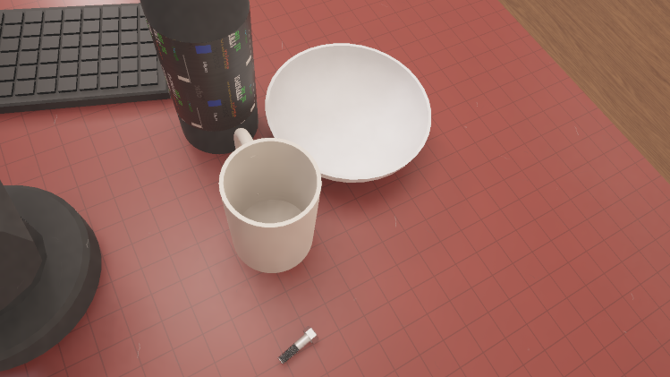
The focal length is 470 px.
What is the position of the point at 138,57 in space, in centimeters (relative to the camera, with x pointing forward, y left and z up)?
(48.8, 20.4, 13.6)

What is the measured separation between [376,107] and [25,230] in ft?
1.104

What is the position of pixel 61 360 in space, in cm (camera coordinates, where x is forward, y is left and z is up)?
(36.5, 21.0, -13.2)

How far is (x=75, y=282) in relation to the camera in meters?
0.359

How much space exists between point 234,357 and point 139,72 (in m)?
0.299

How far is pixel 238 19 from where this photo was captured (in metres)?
0.333

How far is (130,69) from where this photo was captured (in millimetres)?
477

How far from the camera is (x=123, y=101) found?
0.473 m

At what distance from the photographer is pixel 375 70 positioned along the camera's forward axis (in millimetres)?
497

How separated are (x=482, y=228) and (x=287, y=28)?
1.035 feet

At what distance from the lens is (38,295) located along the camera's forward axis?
352mm

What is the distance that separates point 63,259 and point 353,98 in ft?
1.008

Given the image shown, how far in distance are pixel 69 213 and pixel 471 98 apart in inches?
16.33

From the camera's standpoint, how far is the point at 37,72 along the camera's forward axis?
46.7 centimetres

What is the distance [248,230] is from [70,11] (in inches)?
14.04

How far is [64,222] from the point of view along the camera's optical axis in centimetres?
37.9

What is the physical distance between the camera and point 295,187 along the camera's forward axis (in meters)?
0.407

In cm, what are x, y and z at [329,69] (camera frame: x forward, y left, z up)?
(49.7, 0.5, 12.7)
